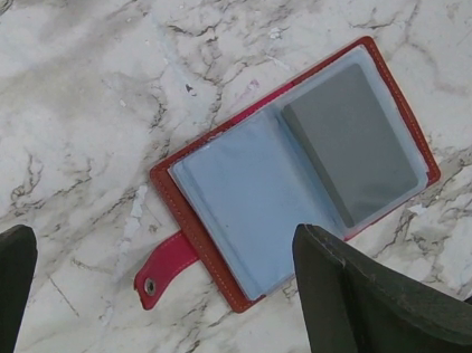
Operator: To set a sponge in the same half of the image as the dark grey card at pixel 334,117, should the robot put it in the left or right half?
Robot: Right.
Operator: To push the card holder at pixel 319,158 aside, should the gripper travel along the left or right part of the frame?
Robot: Right.
